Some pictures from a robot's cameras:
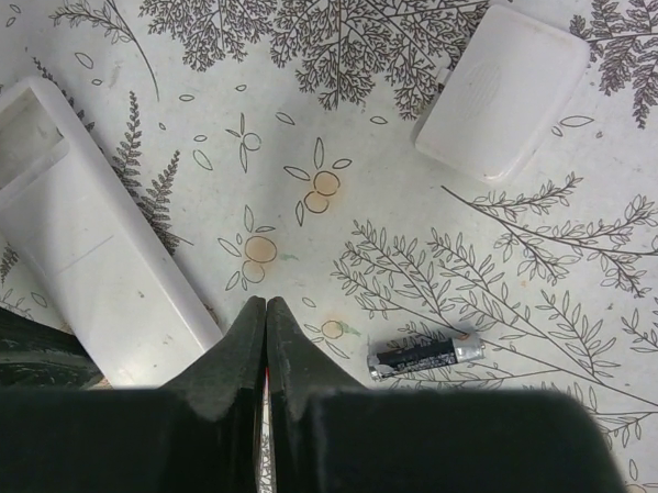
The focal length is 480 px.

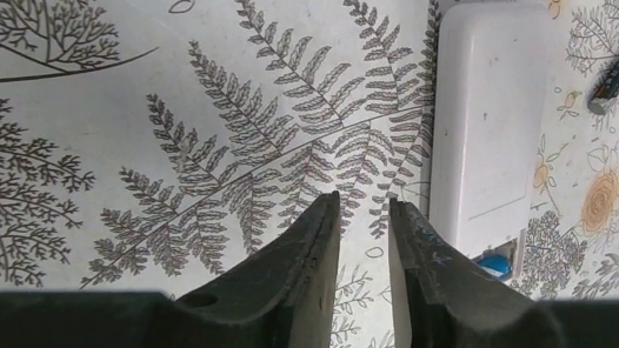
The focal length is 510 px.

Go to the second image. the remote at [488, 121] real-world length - 0.101 metres
